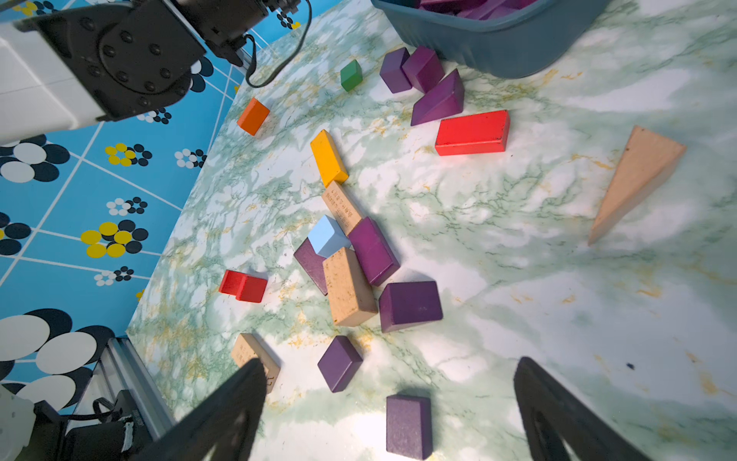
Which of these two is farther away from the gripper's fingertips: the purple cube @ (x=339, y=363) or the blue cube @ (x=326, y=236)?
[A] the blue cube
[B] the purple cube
[A] the blue cube
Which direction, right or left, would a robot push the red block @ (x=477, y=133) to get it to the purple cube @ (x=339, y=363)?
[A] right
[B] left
[B] left
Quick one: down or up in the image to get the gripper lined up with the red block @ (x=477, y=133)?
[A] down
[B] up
[B] up
